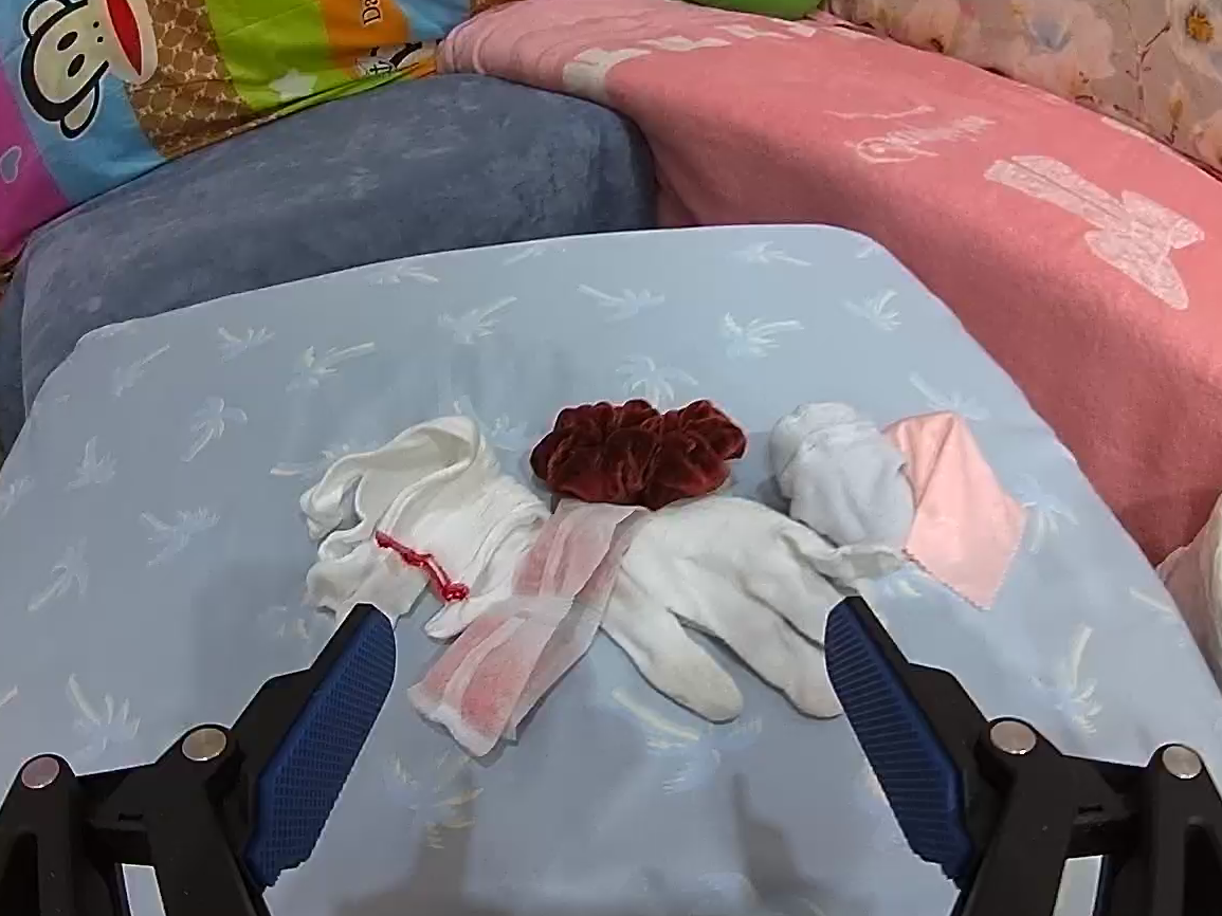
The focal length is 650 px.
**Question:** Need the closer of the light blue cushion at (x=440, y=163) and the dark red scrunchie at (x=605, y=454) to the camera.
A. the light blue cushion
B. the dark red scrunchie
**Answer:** B

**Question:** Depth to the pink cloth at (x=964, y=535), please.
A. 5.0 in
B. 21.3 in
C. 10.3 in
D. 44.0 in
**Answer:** C

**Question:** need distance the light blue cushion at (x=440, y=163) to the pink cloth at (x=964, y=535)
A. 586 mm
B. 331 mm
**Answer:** A

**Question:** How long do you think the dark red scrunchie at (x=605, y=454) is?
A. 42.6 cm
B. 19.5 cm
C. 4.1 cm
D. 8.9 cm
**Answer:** D

